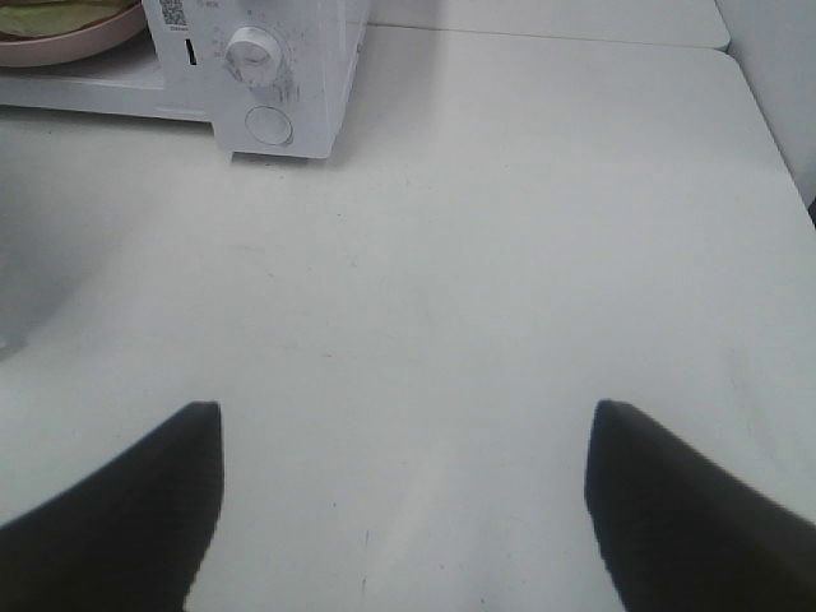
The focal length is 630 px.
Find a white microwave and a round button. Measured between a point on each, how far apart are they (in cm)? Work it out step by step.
White microwave: at (259, 69), depth ≈ 44.1 cm
Round button: at (268, 124), depth ≈ 49.7 cm
Offset in the image plane ≈ 2.5 cm
Depth offset = 49.7 − 44.1 = 5.6 cm
Distance = √(offset in the image plane² + depth offset²) = √(2.5² + 5.6²) = 6.1 cm
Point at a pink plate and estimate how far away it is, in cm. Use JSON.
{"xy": [89, 41], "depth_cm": 51.8}
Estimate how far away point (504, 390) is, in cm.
40.5
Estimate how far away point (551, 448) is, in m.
0.382
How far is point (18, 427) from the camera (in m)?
0.382
